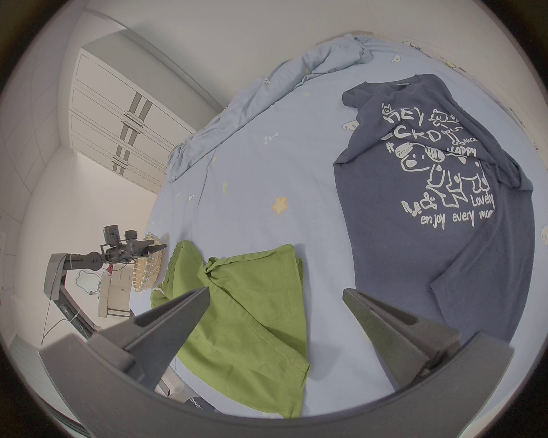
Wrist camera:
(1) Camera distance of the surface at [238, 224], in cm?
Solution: 32.3 cm
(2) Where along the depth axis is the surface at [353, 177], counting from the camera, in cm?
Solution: 21.4 cm
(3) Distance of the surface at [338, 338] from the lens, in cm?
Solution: 14.2 cm
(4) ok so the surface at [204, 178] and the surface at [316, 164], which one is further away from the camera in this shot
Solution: the surface at [204, 178]
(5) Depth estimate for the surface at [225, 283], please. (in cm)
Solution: 26.6 cm
